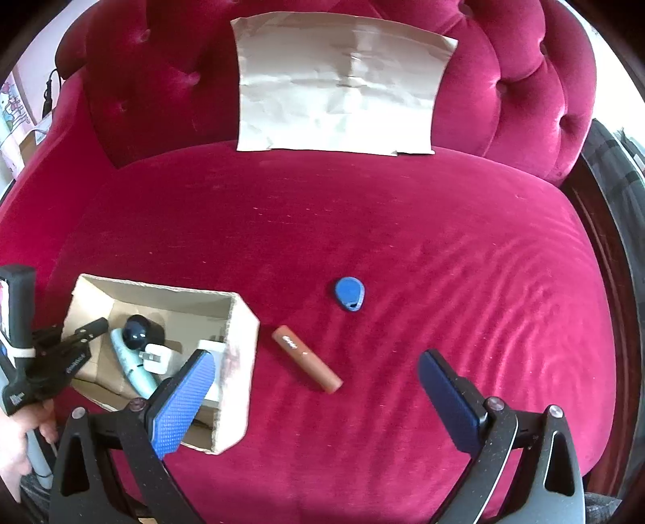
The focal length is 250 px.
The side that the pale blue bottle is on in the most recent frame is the left.
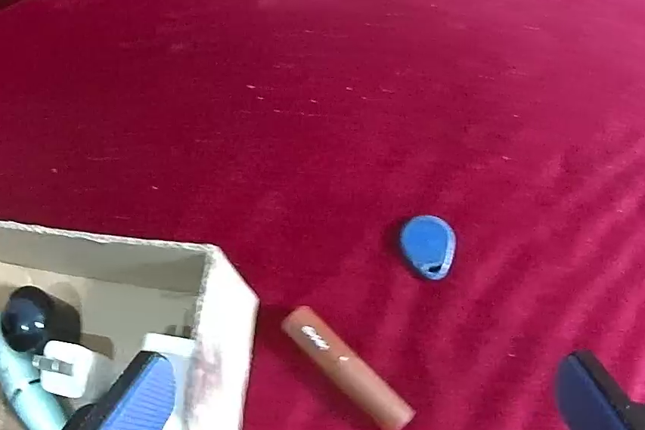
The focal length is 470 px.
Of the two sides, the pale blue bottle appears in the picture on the left.
